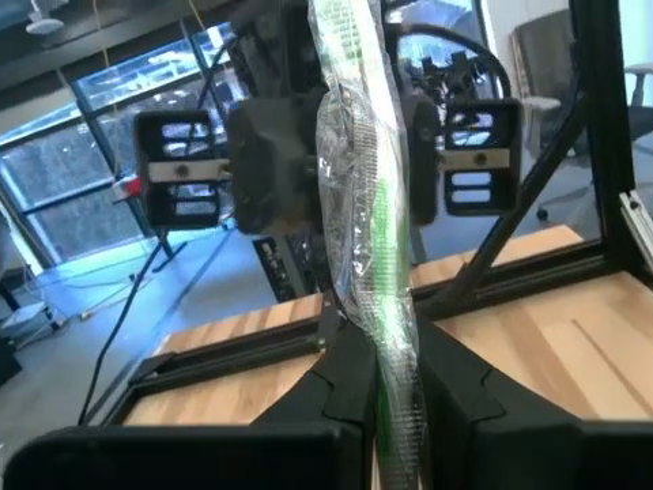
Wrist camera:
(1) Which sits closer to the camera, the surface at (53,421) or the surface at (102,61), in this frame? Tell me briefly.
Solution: It looks like the surface at (53,421) is nearer.
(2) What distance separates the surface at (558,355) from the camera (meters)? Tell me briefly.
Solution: The camera is 0.46 m from the surface at (558,355).
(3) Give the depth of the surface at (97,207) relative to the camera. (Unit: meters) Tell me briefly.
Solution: It's roughly 4.81 m from the lens.
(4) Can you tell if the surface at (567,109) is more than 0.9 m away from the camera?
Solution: no
